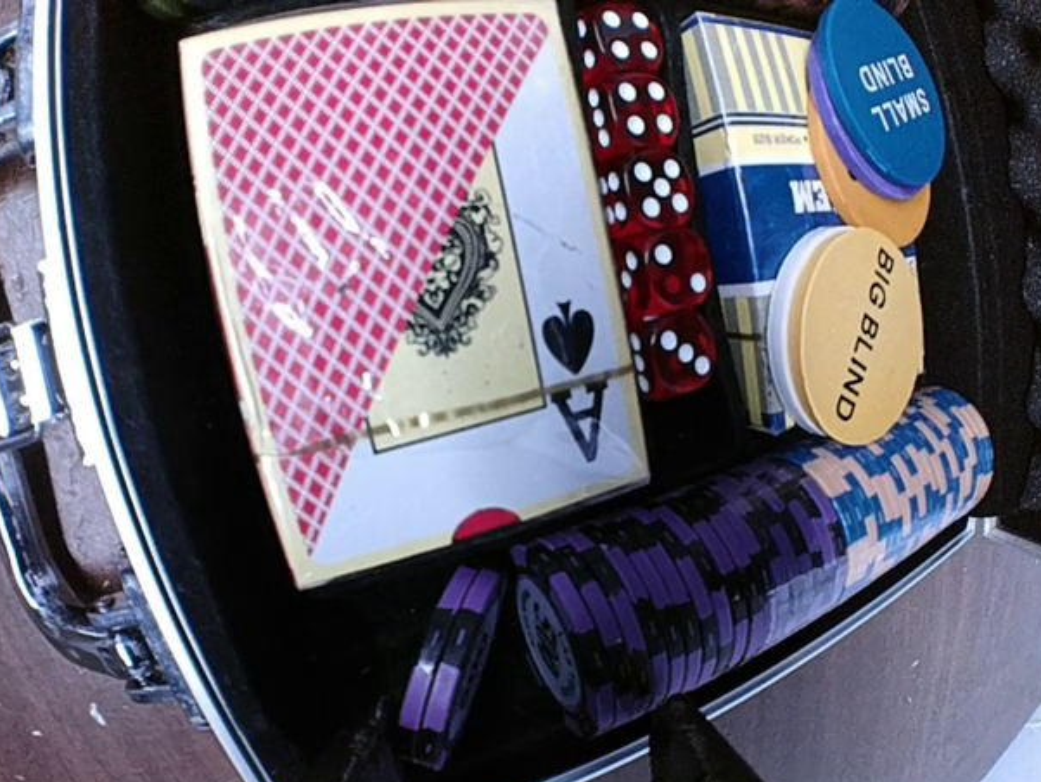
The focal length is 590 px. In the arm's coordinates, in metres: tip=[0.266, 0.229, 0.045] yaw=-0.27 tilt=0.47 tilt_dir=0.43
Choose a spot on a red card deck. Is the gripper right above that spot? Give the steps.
Red card deck: at (415, 277)
Where the gripper would land: (493, 675)
Offset right in the image ≈ -0.014 m
Offset up in the image ≈ 0.075 m
Image right, in the arm's axes = (cos(yaw), sin(yaw)) = (cos(-0.27), sin(-0.27)) = (0.964, -0.267)
Image up, in the arm's axes = (-sin(yaw), cos(yaw)) = (0.267, 0.964)
Move = offset right · image right + offset up · image up = -0.014 · (0.964, -0.267) + 0.075 · (0.267, 0.964) = (0.007, 0.076) m
New position = tip + move = (0.266, 0.229) + (0.007, 0.076) = (0.273, 0.305) m
Distance to move = √(0.007² + 0.076²) = 0.076 m
Lined up (within 0.02 m)? 0.076 ≥ 0.02, so no
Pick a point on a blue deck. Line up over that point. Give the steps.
Blue deck: at (740, 130)
Where the gripper would land: (493, 675)
Offset right in the image ≈ 0.051 m
Offset up in the image ≈ 0.108 m
Image right, in the arm's axes = (cos(yaw), sin(yaw)) = (cos(-0.27), sin(-0.27)) = (0.964, -0.267)
Image up, in the arm's axes = (-sin(yaw), cos(yaw)) = (0.267, 0.964)
Move = offset right · image right + offset up · image up = 0.051 · (0.964, -0.267) + 0.108 · (0.267, 0.964) = (0.078, 0.090) m
New position = tip + move = (0.266, 0.229) + (0.078, 0.090) = (0.344, 0.319) m
Distance to move = √(0.078² + 0.090²) = 0.119 m
Already lined up (within 0.02 m)? 0.119 ≥ 0.02, so no
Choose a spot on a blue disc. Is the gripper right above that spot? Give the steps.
Blue disc: at (879, 96)
Where the gripper would land: (493, 675)
Offset right in the image ≈ 0.085 m
Offset up in the image ≈ 0.121 m
Image right, in the arm's axes = (cos(yaw), sin(yaw)) = (cos(-0.27), sin(-0.27)) = (0.964, -0.267)
Image up, in the arm's axes = (-sin(yaw), cos(yaw)) = (0.267, 0.964)
Move = offset right · image right + offset up · image up = 0.085 · (0.964, -0.267) + 0.121 · (0.267, 0.964) = (0.114, 0.094) m
New position = tip + move = (0.266, 0.229) + (0.114, 0.094) = (0.380, 0.323) m
Distance to move = √(0.114² + 0.094²) = 0.148 m
Lined up (within 0.02 m)? 0.148 ≥ 0.02, so no
